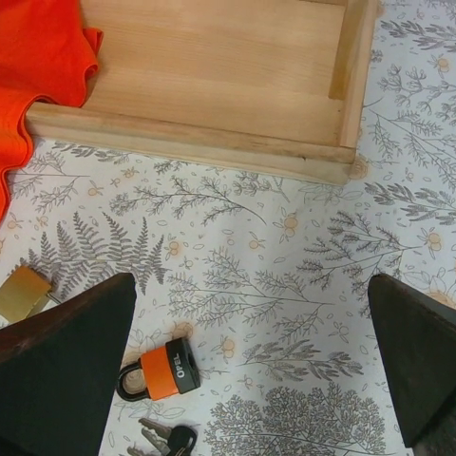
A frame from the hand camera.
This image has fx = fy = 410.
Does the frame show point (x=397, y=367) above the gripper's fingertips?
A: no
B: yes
A: no
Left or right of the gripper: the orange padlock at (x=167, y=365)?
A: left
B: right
A: left
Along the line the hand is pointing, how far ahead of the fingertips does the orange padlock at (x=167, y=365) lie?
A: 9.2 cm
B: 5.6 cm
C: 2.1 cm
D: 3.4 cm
B: 5.6 cm
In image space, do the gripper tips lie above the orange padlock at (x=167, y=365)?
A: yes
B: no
A: yes
